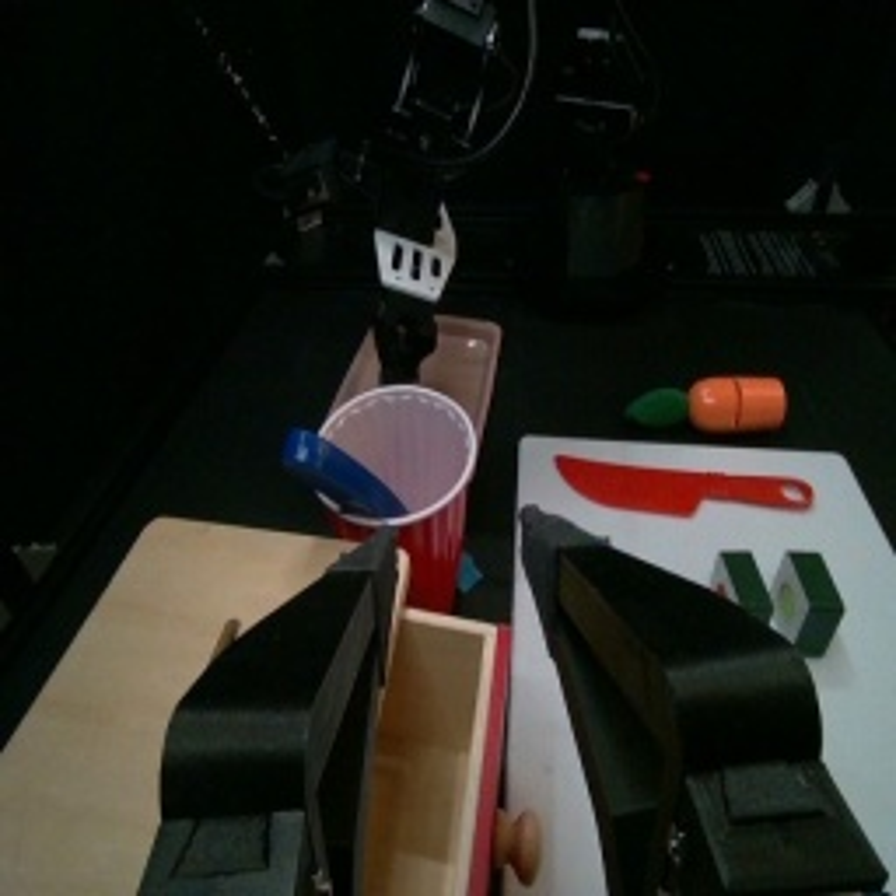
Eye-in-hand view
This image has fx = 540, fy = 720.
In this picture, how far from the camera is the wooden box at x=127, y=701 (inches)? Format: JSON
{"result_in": 8.4}
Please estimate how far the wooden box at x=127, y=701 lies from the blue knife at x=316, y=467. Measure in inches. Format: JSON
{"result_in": 4.0}
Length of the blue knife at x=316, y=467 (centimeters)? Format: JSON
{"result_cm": 6.1}
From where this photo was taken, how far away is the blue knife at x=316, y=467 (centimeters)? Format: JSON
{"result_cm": 23.6}
